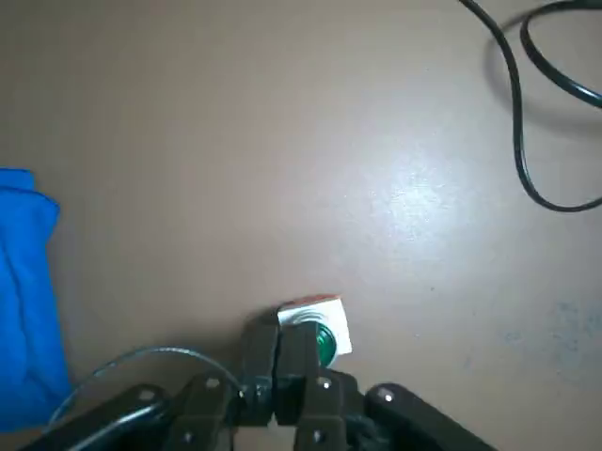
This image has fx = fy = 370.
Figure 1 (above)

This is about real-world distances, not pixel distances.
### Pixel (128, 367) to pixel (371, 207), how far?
8.1 in.

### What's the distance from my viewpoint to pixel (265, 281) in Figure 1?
9.9 in.

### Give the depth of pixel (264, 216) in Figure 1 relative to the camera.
9.8 in.

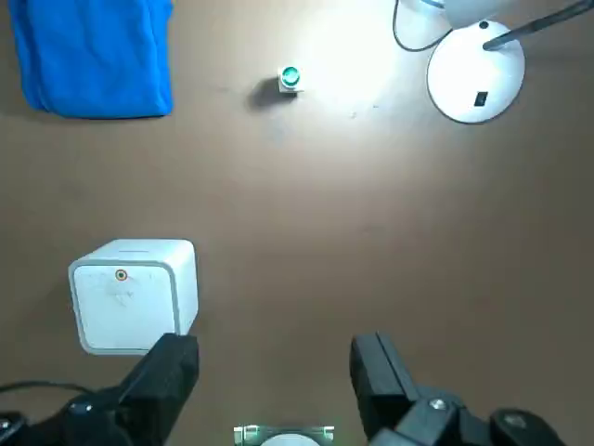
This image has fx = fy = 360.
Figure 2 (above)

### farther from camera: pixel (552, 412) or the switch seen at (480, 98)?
Pixel (552, 412).

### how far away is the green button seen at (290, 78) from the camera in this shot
18.3 in.

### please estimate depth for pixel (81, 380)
26.8 in.

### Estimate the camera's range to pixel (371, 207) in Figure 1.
9.6 in.

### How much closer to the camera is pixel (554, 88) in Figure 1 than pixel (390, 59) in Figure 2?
11.4 in.

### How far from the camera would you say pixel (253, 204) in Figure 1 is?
9.8 in.

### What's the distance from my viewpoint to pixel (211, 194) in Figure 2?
22.9 in.

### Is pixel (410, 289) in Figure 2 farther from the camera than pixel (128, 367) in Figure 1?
Yes.

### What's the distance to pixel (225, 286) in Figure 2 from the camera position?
24.6 in.

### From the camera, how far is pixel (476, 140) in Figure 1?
9.4 in.

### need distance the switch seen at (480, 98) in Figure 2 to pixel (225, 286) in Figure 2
19.8 in.

